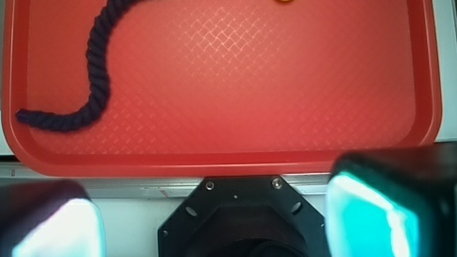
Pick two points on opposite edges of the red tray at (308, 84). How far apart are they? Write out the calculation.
Physical size ~ 42.7 cm
Opposite edges: (4, 23), (432, 17)
Apparent size = sqrt((432 - 4)**2 + (23 - 17)**2) = 428 px
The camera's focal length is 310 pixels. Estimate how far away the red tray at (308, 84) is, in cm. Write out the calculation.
Depth = focal length * physical size / apparent size = 310 * 42.7 / 428 = 30.9 cm
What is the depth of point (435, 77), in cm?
29.6
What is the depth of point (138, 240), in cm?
30.1
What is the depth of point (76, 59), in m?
0.307
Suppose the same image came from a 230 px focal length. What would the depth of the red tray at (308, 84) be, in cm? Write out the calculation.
Depth = focal length * physical size / apparent size = 230 * 42.7 / 428 = 22.9 cm
